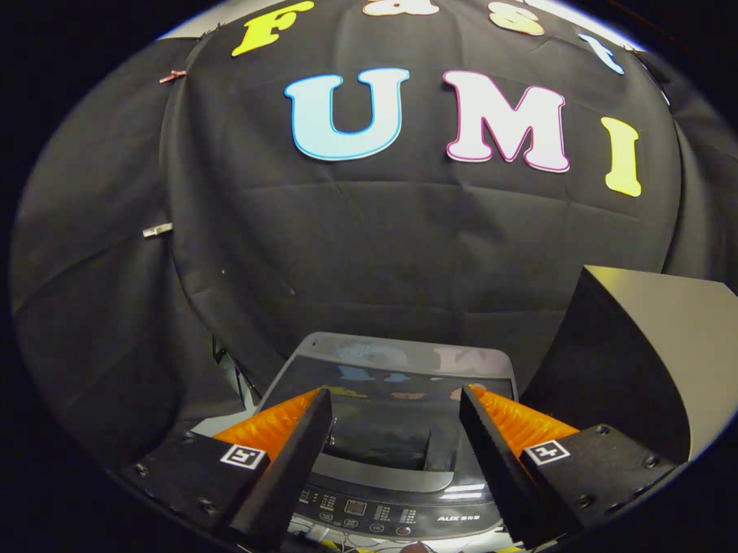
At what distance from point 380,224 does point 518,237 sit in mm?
288

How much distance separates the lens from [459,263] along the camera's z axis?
526mm

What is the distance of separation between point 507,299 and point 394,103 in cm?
53.9

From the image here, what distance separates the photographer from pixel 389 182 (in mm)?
478

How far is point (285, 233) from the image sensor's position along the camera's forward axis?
55.0cm

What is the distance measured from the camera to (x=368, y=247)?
0.539 metres

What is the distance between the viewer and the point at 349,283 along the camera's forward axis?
579 millimetres

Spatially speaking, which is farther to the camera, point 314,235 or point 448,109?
point 314,235

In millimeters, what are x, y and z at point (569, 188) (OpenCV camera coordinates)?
(421, -224, 419)

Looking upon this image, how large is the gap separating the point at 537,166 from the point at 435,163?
216mm

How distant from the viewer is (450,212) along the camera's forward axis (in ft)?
1.592

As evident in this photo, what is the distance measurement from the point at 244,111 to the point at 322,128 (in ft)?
0.706

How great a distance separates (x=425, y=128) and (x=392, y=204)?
187 millimetres

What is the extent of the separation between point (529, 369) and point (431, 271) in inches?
18.54

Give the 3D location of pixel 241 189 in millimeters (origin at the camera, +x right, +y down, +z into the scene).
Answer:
(-291, -223, 520)

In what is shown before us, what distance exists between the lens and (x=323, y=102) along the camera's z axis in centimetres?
41.9

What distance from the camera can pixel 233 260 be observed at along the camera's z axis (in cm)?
60.4

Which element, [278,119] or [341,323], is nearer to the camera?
[278,119]

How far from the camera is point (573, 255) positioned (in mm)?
475

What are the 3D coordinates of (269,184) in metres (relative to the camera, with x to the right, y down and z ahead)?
(-0.215, -0.224, 0.509)

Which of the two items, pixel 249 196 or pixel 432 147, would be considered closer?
pixel 432 147
